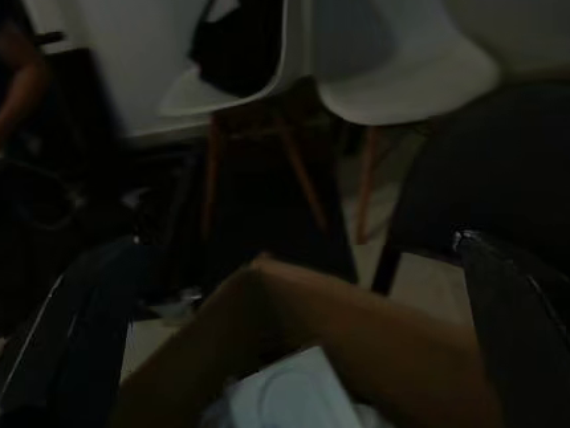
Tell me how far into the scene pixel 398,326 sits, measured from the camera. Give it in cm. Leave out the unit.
45.2
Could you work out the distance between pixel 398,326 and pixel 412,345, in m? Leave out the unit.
0.019
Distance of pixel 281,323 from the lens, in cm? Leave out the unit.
55.2
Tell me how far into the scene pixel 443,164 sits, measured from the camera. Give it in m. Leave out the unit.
0.490
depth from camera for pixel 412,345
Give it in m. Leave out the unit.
0.452
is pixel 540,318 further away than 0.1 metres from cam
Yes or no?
No
